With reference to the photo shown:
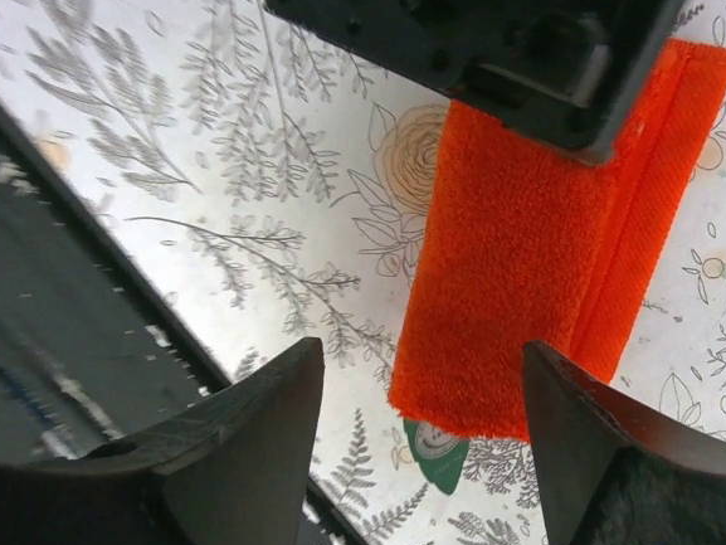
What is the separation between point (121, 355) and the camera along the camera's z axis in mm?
222

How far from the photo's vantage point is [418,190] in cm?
19.8

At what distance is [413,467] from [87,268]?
5.81 inches

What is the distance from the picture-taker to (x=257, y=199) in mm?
205

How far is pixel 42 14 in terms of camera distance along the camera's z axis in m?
0.20

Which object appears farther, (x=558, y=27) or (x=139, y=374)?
(x=139, y=374)

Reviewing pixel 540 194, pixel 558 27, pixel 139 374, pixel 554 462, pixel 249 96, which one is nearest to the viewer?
pixel 558 27

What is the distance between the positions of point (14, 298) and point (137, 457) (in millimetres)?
179

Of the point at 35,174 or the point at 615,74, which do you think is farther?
the point at 35,174

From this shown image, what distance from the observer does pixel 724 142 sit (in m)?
0.18

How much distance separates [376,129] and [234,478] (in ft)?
0.47

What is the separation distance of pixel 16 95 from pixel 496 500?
237mm

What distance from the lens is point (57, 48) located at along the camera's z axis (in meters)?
0.20

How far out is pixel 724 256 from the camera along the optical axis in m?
0.19

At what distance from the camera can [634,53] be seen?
8.2 centimetres

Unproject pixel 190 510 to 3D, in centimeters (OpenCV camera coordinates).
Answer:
(-2.1, 2.9, 6.8)

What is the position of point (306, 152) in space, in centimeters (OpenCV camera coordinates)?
(-2.0, -4.3, 20.0)

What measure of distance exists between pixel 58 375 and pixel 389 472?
0.14 metres

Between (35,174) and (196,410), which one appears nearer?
(196,410)

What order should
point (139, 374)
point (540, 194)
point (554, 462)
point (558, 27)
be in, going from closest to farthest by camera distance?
point (558, 27) → point (554, 462) → point (540, 194) → point (139, 374)

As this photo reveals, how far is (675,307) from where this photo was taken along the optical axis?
0.20 meters

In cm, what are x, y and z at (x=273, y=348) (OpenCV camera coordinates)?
(-3.4, 2.9, 21.6)

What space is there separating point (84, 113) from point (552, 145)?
0.17 meters
